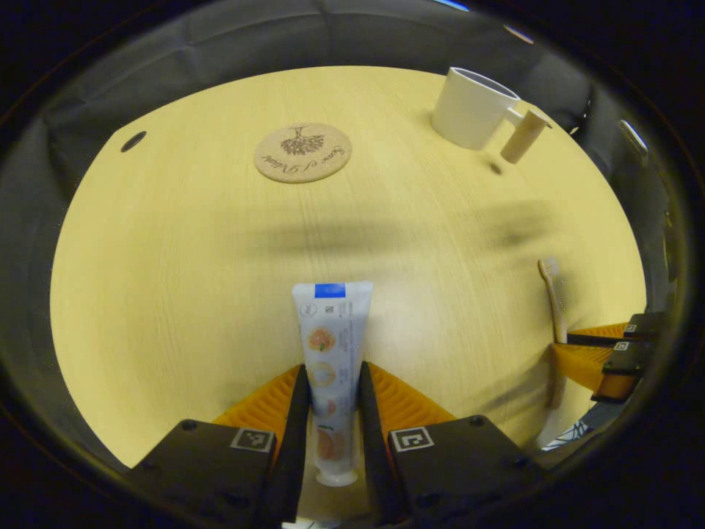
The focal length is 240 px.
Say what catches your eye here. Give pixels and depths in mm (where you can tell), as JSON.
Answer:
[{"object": "white toothpaste tube", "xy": [330, 353], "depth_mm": 107}, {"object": "cup", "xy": [472, 108]}, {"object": "round cork coaster", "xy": [303, 150]}, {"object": "yellow wooden desktop", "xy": [210, 242], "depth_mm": 178}, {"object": "toothbrush", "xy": [554, 294]}]

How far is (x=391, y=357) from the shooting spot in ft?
0.527

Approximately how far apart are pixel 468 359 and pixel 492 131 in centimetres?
27.2

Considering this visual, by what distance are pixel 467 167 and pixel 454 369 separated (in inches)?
9.17

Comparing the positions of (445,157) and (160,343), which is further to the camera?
(445,157)

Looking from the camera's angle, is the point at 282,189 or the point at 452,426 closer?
the point at 452,426

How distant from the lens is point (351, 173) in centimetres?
20.7

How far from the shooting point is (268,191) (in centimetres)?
19.7

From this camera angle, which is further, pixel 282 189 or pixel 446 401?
pixel 282 189

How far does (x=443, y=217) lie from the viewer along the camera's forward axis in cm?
20.0

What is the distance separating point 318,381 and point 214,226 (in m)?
0.170

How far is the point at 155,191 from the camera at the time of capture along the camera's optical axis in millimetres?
194

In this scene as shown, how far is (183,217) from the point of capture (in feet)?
0.607

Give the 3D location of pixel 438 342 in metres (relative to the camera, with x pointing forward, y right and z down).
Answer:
(0.166, 0.068, 0.068)

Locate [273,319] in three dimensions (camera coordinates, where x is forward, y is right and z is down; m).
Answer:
(0.162, -0.058, 0.047)

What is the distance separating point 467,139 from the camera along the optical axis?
22.1 cm

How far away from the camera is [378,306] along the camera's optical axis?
0.562 ft

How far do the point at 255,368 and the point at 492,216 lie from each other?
265mm
